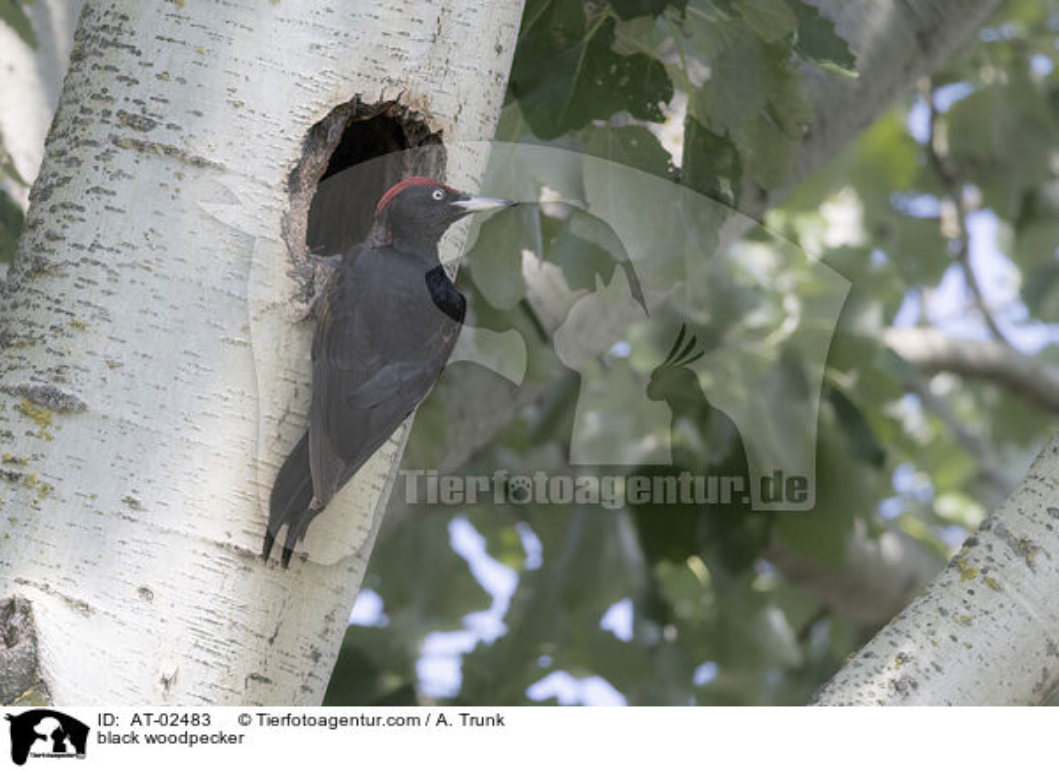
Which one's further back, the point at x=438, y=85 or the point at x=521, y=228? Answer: It would be the point at x=521, y=228.
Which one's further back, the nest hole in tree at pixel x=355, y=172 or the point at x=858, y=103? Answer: It would be the point at x=858, y=103.
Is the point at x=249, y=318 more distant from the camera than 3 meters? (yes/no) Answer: no
